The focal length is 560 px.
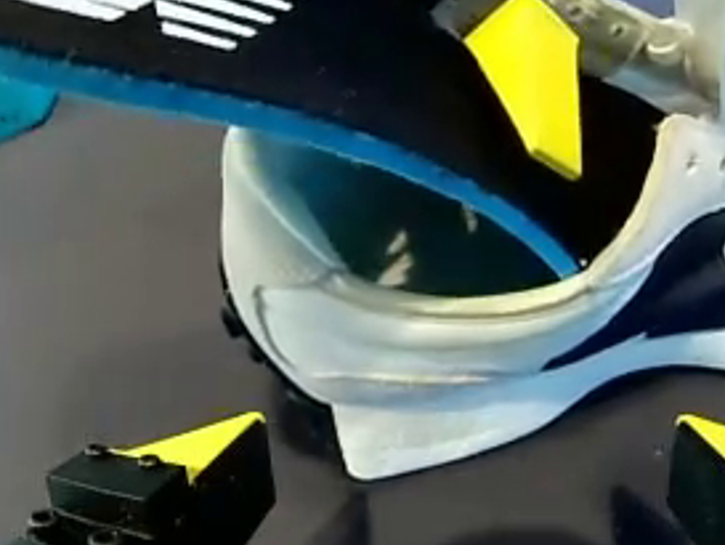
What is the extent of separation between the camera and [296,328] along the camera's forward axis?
0.145 meters

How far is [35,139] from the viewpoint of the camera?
1.334ft

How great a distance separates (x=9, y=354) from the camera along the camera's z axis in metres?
0.267

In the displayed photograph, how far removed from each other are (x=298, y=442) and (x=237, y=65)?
16.3cm

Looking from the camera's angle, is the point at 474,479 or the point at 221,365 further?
the point at 221,365

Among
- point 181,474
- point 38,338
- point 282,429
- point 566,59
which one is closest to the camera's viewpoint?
point 181,474

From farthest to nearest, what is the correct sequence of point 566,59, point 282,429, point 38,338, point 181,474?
point 38,338 > point 282,429 > point 566,59 > point 181,474

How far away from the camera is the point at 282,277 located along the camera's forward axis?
0.136 metres

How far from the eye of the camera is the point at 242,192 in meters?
0.128

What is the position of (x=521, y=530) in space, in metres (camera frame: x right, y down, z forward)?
(0.049, 0.087, 0.168)

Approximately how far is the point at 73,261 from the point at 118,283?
0.046m

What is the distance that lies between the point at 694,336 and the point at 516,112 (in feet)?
0.350

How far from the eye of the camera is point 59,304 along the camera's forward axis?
28.1cm

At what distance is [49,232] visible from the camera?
0.323 m

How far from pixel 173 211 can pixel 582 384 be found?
0.233 metres

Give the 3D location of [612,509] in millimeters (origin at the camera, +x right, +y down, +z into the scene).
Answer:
(79, 82, 164)

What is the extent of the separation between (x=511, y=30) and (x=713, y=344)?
0.127m

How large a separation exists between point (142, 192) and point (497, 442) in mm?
252

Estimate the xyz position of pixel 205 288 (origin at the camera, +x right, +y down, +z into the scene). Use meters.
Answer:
(-0.076, 0.009, 0.265)

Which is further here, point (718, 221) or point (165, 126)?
point (165, 126)

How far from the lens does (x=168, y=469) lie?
79 millimetres

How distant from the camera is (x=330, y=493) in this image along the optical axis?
0.192 metres

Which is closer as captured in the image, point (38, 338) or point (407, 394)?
point (407, 394)
